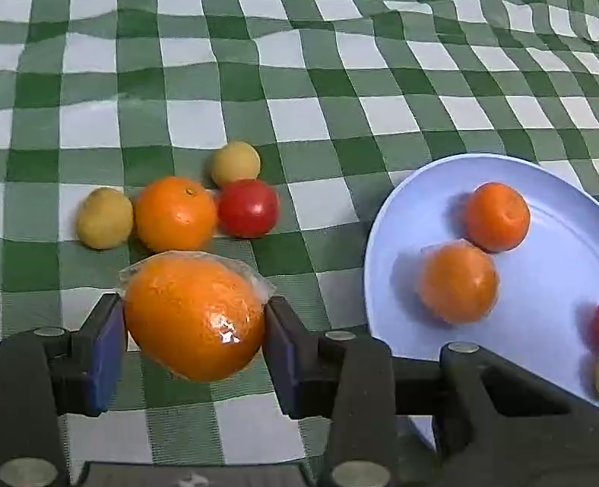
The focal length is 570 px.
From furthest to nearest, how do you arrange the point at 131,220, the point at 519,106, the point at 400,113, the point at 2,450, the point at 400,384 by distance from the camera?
1. the point at 519,106
2. the point at 400,113
3. the point at 131,220
4. the point at 400,384
5. the point at 2,450

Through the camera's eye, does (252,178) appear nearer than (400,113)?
Yes

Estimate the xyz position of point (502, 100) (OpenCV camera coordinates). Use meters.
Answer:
(0.149, -0.097, 0.381)

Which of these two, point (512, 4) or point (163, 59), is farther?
point (512, 4)

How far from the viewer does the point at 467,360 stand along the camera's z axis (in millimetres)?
95

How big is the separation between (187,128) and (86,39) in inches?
3.71

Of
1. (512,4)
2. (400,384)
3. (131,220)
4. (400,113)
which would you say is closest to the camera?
(400,384)

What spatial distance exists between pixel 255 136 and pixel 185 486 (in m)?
0.268

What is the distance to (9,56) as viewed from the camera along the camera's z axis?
0.292m

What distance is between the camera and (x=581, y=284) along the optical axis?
0.998ft

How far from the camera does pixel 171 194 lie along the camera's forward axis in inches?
9.73

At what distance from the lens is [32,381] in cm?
8.0

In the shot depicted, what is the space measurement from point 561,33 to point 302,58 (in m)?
0.282

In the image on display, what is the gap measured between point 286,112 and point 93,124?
0.113m

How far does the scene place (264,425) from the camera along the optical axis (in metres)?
0.224

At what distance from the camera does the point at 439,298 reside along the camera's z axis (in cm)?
25.4

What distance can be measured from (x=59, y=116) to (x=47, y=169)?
0.038 metres

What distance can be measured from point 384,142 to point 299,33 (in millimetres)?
96

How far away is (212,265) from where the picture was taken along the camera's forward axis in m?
0.147

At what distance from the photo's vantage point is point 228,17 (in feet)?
1.182

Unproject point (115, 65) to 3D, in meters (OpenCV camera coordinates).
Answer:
(-0.108, -0.105, 0.310)

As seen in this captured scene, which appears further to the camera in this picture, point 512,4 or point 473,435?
point 512,4

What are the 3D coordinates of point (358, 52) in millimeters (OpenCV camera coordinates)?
(43, -129, 371)
